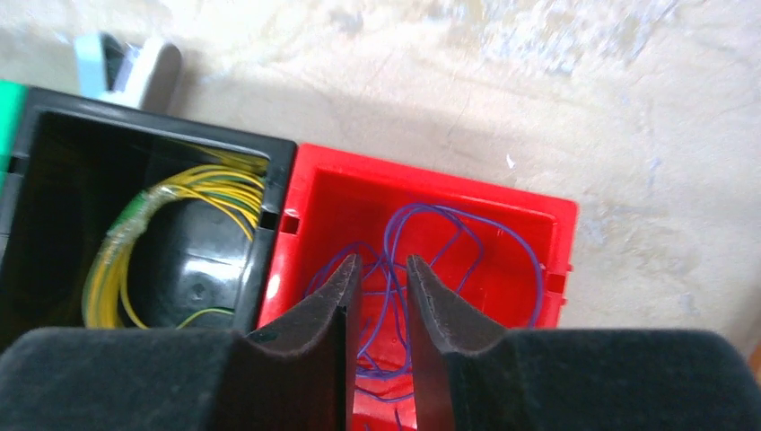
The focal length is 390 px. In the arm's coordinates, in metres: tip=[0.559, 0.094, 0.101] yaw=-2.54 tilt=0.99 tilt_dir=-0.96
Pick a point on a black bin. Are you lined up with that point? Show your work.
Black bin: at (96, 150)
Where the gripper would land, going straight down: (386, 260)
Offset right in the image ≈ -0.145 m
Offset up in the image ≈ 0.056 m
Image right, in the arm's axes = (cos(yaw), sin(yaw)) = (cos(-2.54), sin(-2.54)) = (-0.824, -0.566)
Image up, in the arm's axes = (-sin(yaw), cos(yaw)) = (0.566, -0.824)
Move = offset right × image right + offset up × image up = -0.145 × (-0.824, -0.566) + 0.056 × (0.566, -0.824) = (0.151, 0.036) m
Target = tip + move = (0.559, 0.094) + (0.151, 0.036) = (0.710, 0.130) m
Length of the move = √(0.151² + 0.036²) = 0.155 m
Lined up (within 0.02 m)? 0.155 ≥ 0.02, so no
